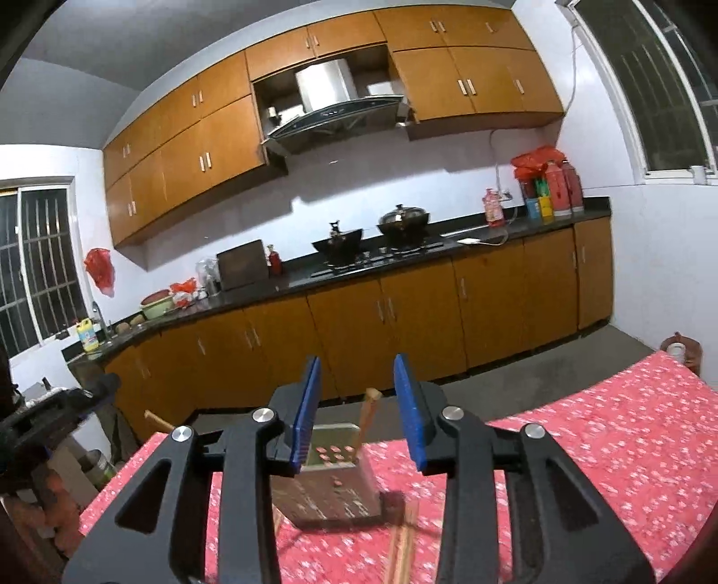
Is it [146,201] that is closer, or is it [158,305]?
[146,201]

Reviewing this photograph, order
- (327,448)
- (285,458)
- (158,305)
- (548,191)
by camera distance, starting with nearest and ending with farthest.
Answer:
(285,458)
(327,448)
(548,191)
(158,305)

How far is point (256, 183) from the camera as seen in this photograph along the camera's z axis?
1.79m

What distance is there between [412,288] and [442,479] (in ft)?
3.63

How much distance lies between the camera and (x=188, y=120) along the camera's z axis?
1.40 meters

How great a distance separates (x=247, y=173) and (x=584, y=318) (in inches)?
91.81

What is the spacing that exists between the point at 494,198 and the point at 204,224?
2.22m

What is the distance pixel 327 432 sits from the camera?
282mm

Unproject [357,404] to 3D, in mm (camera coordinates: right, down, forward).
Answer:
(-7, 666, 1547)

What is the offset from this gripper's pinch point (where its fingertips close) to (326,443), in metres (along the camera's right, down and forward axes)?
(-0.038, 0.137, 0.153)

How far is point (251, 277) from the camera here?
1952mm

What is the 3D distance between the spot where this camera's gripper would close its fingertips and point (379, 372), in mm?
1437

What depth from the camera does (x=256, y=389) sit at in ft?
5.23

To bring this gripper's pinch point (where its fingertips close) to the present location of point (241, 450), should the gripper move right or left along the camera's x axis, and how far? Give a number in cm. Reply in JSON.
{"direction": "left", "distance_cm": 3.3}

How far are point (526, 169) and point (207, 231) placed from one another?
2.46 m

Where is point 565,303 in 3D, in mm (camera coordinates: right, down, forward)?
(1238, 73, 1320)

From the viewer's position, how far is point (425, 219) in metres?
1.52

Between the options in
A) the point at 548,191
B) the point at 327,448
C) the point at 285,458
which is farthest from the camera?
the point at 548,191

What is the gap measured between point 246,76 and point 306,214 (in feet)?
3.67

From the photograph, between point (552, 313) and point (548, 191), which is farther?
point (548, 191)

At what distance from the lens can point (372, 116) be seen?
143.1 centimetres

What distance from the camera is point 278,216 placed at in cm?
191.1

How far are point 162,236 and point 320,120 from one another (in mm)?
1777

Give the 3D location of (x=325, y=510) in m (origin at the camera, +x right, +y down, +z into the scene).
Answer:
(-0.040, 0.264, 0.257)

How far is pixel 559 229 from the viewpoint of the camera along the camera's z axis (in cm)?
123.5

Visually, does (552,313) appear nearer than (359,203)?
Yes

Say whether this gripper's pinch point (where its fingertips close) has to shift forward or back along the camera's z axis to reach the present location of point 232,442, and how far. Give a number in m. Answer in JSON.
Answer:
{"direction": "back", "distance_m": 0.066}
